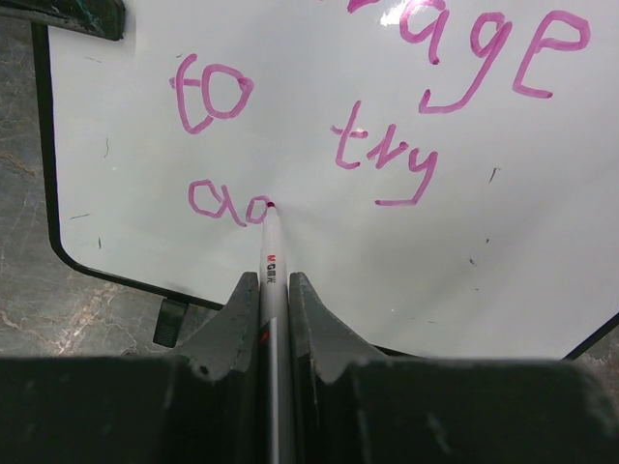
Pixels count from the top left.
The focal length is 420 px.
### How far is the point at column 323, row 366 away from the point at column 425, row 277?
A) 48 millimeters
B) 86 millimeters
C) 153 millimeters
C)

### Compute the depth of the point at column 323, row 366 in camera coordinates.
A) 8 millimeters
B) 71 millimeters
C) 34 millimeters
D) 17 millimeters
B)

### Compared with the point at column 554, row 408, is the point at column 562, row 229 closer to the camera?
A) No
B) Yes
A)

